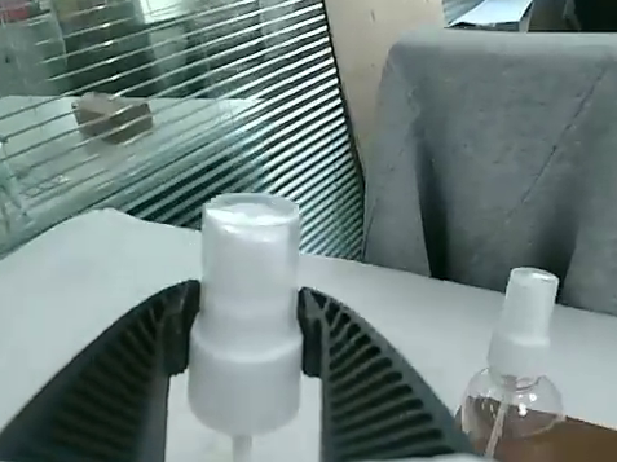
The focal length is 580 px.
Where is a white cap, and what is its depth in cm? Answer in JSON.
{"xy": [520, 343], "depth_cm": 24.3}
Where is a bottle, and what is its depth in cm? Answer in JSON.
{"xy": [511, 408], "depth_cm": 24.9}
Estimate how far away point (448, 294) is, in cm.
54.3
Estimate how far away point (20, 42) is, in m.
0.739
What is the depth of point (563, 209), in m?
0.451
